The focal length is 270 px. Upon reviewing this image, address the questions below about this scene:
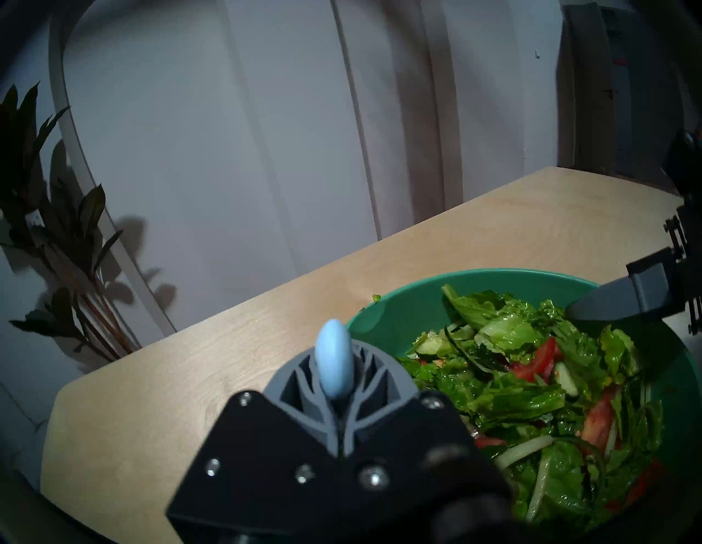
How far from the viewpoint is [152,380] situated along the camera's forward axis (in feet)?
0.96

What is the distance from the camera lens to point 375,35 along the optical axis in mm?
1414

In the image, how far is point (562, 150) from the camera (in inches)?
116.06

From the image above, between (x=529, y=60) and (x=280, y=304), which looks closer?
(x=280, y=304)

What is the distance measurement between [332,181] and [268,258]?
1.894 feet

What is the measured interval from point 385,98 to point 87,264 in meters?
1.81

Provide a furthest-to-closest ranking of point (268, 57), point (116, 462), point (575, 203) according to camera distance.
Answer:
point (268, 57) > point (575, 203) > point (116, 462)

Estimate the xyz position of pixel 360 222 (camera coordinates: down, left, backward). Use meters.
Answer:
(-0.289, -0.099, -1.593)

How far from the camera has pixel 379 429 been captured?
67 mm

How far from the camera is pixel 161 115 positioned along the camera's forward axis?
3.525 feet

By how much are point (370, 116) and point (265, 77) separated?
0.72 metres

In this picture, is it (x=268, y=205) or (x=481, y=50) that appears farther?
(x=481, y=50)

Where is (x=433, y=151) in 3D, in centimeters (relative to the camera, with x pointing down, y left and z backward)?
(-88.0, -66.3, -190.4)

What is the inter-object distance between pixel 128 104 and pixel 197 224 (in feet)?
2.13

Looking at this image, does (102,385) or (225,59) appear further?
(225,59)

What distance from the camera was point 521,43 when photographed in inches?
80.73

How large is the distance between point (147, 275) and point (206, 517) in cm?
159.4

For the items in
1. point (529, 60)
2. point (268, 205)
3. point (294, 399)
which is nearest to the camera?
point (294, 399)

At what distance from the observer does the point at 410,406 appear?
75 millimetres

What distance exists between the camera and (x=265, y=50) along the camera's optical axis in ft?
3.40

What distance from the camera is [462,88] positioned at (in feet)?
5.27

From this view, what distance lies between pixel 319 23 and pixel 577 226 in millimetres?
1396

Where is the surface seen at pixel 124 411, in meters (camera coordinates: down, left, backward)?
(0.160, 0.249, -0.253)
